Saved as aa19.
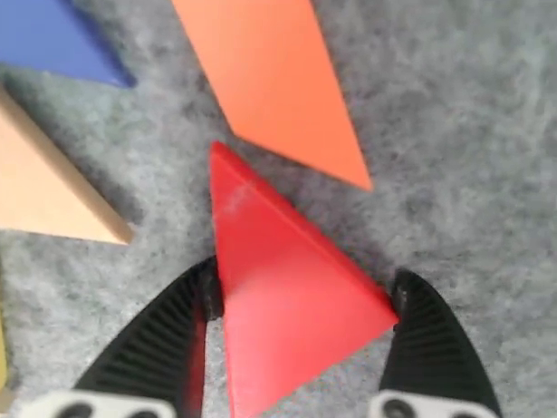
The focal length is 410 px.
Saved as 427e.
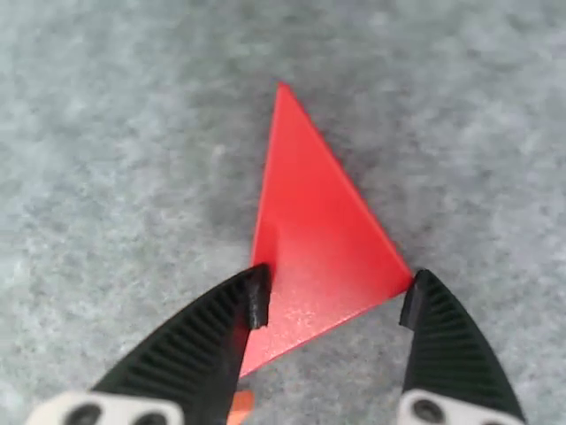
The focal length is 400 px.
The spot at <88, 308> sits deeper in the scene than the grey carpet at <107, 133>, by 2.1 cm.
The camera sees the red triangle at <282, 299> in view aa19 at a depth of 11.1 cm.
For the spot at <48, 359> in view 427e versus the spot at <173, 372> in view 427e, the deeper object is the spot at <48, 359> in view 427e.
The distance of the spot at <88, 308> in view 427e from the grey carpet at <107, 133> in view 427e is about 5.6 cm.
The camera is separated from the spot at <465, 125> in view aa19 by 9.8 cm.
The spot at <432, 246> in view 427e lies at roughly 11.0 cm from the camera.
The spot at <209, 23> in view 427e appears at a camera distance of 9.2 cm.
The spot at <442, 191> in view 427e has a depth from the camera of 10.4 cm.
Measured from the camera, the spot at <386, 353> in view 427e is 12.5 cm away.
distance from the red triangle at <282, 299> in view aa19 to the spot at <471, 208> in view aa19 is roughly 5.6 cm
